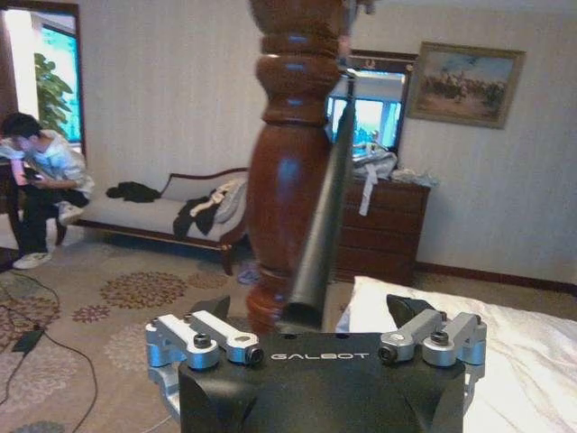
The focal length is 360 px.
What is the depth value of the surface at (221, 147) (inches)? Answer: 135.5 inches
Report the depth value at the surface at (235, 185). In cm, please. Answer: 286.6 centimeters
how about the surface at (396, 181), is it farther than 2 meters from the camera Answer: yes
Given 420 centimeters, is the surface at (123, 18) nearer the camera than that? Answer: yes
